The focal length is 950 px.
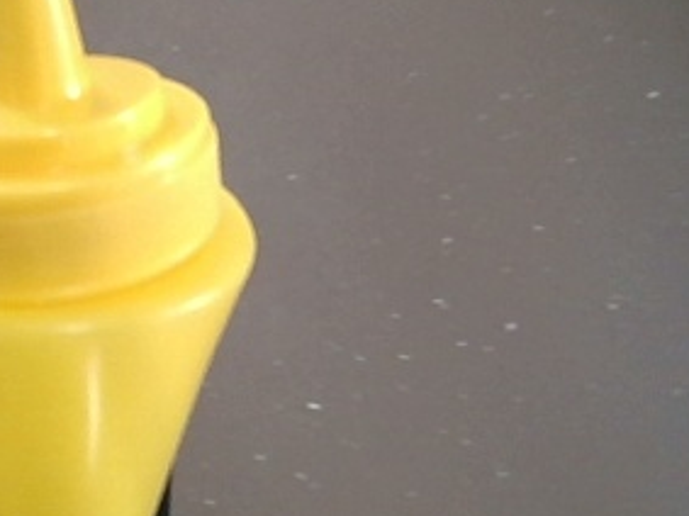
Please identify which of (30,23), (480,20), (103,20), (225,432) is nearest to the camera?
(30,23)

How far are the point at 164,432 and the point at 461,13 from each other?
0.27 metres

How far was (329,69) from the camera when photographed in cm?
34.0

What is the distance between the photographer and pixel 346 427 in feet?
1.03

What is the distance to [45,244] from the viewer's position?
0.323ft

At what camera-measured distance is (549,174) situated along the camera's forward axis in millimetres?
346

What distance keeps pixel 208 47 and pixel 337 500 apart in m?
0.16

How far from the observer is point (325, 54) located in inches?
13.40

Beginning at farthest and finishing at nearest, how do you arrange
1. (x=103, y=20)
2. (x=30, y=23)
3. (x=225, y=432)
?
(x=103, y=20), (x=225, y=432), (x=30, y=23)

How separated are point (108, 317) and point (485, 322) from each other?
0.784 feet

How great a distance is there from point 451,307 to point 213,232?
224 mm

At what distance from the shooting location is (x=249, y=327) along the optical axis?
0.31m

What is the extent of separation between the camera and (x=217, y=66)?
332 mm

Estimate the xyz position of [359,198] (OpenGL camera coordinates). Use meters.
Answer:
(0.004, 0.021, -0.331)

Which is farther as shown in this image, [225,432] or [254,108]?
[254,108]

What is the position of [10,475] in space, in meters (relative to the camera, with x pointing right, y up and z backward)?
(-0.037, -0.024, -0.102)

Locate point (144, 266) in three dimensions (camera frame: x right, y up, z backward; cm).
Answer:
(-2.2, -0.1, -10.4)

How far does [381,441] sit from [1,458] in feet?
0.73

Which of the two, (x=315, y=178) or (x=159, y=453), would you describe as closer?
(x=159, y=453)

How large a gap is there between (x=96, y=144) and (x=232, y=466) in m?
0.22

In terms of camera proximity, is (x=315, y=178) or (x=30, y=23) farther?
(x=315, y=178)

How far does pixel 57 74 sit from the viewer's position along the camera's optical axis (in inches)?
3.92

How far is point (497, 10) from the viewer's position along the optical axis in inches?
14.05
